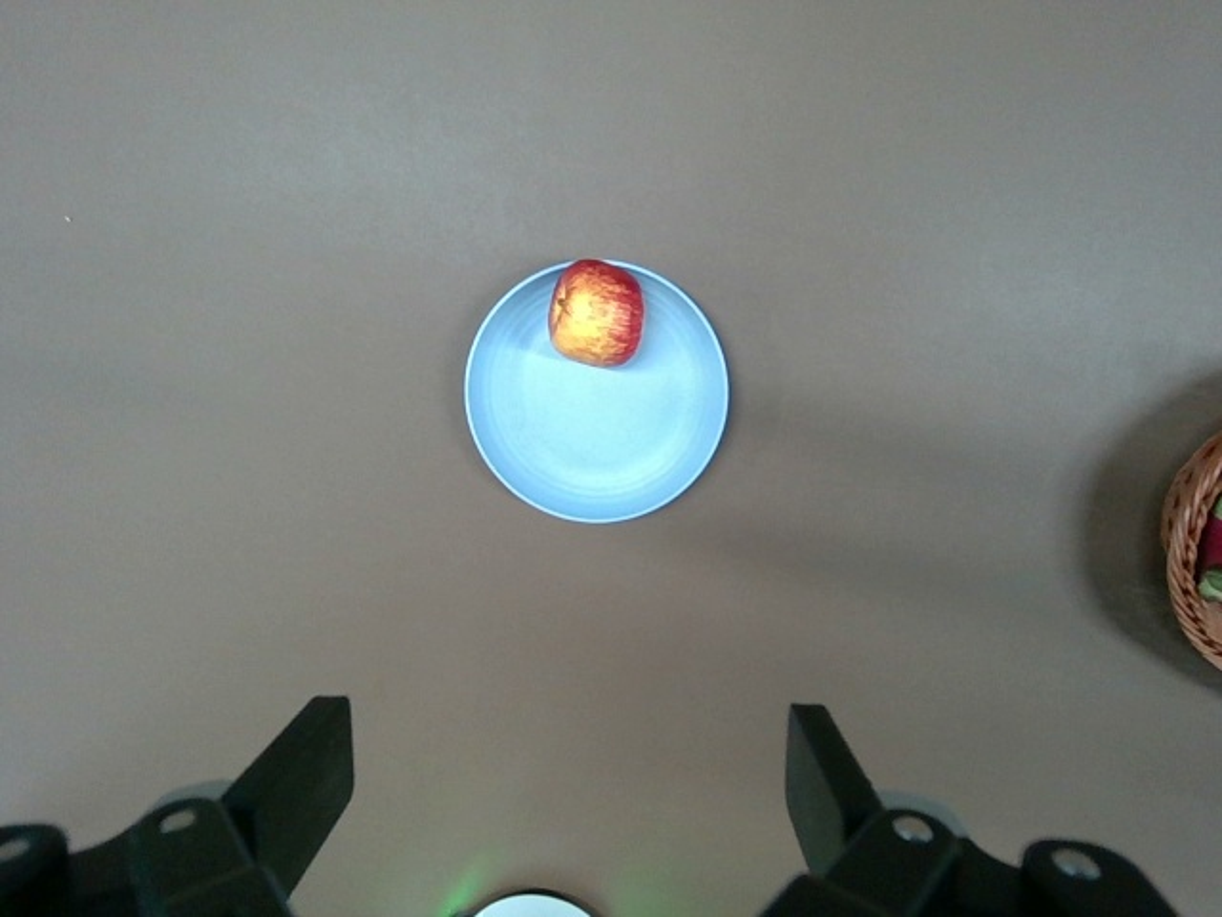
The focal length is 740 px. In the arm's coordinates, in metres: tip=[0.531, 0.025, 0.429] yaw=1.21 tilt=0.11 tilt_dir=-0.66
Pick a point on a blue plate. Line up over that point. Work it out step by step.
Blue plate: at (596, 444)
Where the gripper would land: (621, 438)
Offset right in the image ≈ -0.020 m
Offset up in the image ≈ -0.003 m
Image right, in the arm's axes = (cos(yaw), sin(yaw)) = (cos(1.21), sin(1.21)) = (0.353, 0.936)
Image up, in the arm's axes = (-sin(yaw), cos(yaw)) = (-0.936, 0.353)
Move = offset right * image right + offset up * image up = -0.020 * (0.353, 0.936) + (-0.003) * (-0.936, 0.353) = (-0.004, -0.020) m
Target = tip + move = (0.531, 0.025) + (-0.004, -0.020) = (0.527, 0.005) m
Length of the move = sqrt((-0.004)^2 + (-0.020)^2) = 0.02040 m
Lined up to begin with (within 0.02 m)? 0.02040 >= 0.02, so no
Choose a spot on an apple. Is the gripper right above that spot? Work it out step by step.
Apple: at (596, 316)
Where the gripper would land: (621, 438)
Offset right in the image ≈ -0.014 m
Offset up in the image ≈ 0.096 m
Image right, in the arm's axes = (cos(yaw), sin(yaw)) = (cos(1.21), sin(1.21)) = (0.353, 0.936)
Image up, in the arm's axes = (-sin(yaw), cos(yaw)) = (-0.936, 0.353)
Move = offset right * image right + offset up * image up = -0.014 * (0.353, 0.936) + 0.096 * (-0.936, 0.353) = (-0.095, 0.021) m
Target = tip + move = (0.531, 0.025) + (-0.095, 0.021) = (0.436, 0.046) m
Length of the move = sqrt((-0.095)^2 + 0.021^2) = 0.097 m
Lined up (within 0.02 m)? 0.097 >= 0.02, so no
